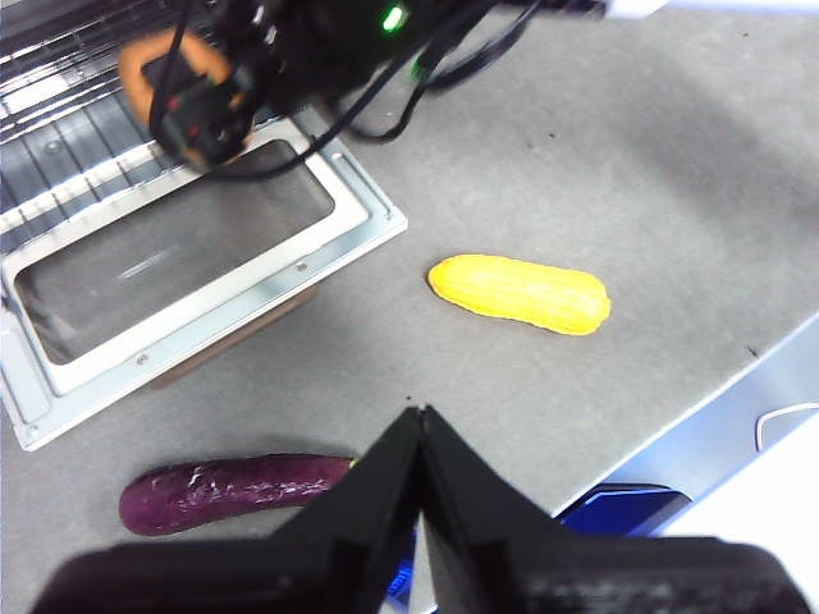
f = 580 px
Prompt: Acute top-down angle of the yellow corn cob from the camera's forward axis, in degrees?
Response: 78

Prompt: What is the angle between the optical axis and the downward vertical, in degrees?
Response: 23

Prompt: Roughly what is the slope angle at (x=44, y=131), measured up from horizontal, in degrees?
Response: 6

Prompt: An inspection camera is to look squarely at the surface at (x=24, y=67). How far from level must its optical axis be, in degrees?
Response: 68

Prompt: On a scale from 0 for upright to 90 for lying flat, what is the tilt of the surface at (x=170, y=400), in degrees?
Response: 90

